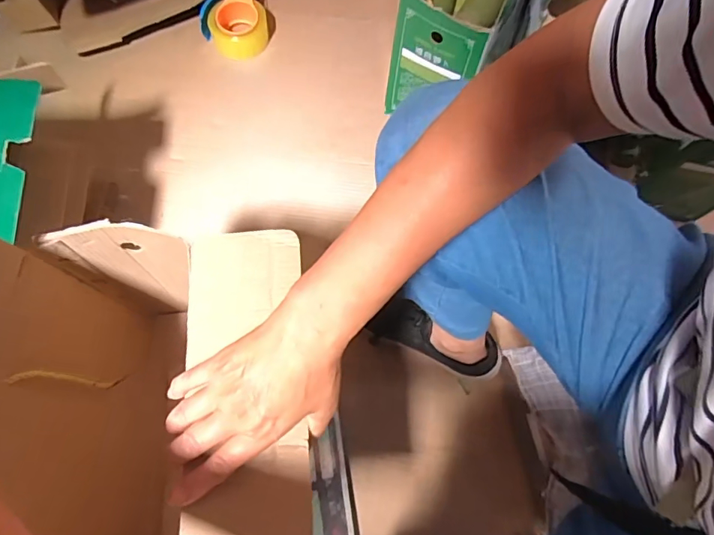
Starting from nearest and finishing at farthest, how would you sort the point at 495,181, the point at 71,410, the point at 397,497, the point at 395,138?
the point at 495,181
the point at 395,138
the point at 71,410
the point at 397,497

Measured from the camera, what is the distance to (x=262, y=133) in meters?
0.862

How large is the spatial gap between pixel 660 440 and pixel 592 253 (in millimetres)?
139

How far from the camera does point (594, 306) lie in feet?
1.336

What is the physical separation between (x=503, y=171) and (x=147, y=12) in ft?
3.014

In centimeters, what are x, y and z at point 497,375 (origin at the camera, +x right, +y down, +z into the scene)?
(20.4, 15.8, 70.9)

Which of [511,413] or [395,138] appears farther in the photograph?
[511,413]

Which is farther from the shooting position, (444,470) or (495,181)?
(444,470)

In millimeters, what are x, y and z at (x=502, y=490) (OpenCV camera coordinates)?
(204, 314, 688)

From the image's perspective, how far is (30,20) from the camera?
0.866m

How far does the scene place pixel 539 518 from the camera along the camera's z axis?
674 millimetres

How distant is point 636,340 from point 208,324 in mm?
366

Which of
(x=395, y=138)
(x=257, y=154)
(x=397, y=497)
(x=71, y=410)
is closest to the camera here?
(x=395, y=138)

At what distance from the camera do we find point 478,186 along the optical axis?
0.292 meters

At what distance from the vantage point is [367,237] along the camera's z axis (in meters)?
0.301

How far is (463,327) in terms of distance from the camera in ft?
1.898

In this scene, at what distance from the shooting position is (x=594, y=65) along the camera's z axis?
25.3 cm

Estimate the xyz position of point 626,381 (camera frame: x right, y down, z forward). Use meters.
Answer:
(0.237, 0.100, 0.434)

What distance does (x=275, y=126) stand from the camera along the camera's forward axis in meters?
0.866

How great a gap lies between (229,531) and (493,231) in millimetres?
291

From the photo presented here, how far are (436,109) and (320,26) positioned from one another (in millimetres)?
721

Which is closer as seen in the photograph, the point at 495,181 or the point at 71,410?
the point at 495,181

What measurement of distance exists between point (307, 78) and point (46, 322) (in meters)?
0.647
